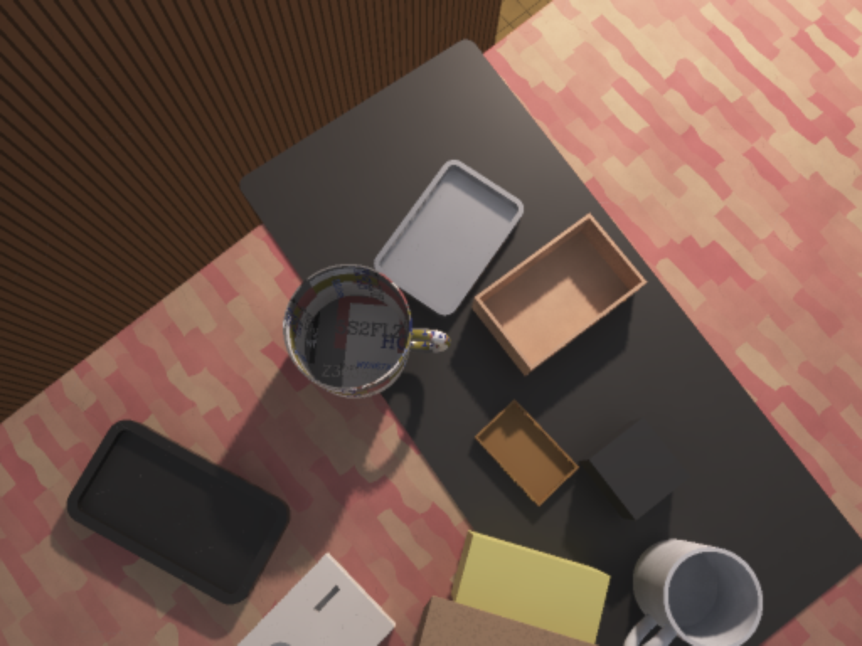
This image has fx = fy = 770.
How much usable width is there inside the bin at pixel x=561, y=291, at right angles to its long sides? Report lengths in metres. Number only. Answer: 0.07
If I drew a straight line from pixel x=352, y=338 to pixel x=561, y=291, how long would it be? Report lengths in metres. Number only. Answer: 0.18
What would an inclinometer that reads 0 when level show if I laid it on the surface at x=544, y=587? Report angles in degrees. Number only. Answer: 0
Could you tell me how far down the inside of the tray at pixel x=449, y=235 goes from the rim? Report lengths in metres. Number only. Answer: 0.01
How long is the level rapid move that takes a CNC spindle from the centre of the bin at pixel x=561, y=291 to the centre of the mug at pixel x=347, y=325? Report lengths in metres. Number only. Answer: 0.17
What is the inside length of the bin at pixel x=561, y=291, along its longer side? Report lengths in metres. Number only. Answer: 0.11
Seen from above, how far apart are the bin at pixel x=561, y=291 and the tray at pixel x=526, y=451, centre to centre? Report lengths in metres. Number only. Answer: 0.13
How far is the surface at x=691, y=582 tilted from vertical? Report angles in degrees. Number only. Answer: 90
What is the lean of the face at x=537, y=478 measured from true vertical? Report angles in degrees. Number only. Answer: 90
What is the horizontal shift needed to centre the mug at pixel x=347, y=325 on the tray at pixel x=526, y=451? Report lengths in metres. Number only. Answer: 0.17
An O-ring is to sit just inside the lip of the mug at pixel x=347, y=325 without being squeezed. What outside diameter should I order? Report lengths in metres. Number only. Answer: 0.09
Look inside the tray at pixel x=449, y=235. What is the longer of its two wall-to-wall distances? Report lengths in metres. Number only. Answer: 0.11
